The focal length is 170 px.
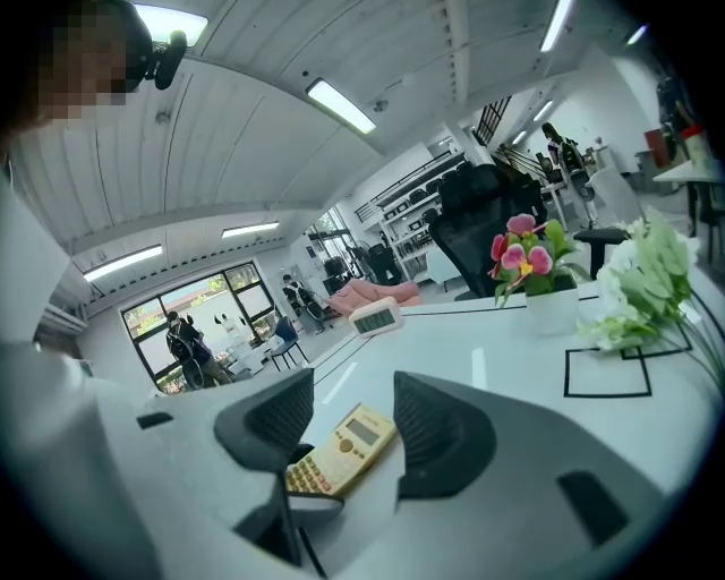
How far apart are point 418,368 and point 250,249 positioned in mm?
4801

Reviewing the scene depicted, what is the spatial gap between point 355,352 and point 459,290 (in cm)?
225.9

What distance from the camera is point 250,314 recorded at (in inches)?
150.25

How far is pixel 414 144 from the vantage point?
2585mm

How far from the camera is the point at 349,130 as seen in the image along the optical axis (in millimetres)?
1933

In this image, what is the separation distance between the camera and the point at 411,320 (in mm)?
427

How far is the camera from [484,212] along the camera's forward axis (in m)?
0.59

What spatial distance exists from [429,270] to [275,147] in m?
2.65

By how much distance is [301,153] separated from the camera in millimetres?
2036

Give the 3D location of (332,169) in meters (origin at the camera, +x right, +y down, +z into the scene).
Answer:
(-0.414, -2.208, 2.764)

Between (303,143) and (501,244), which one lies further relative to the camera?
(303,143)

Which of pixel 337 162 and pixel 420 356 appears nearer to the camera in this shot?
pixel 420 356

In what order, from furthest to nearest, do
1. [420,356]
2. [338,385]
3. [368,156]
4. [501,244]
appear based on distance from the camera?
[368,156]
[338,385]
[420,356]
[501,244]

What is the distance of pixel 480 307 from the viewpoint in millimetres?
300

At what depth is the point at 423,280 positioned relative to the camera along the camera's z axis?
10.048ft

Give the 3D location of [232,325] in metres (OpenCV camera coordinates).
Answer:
(-2.595, 0.775, 3.156)

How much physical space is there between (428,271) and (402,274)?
799 millimetres
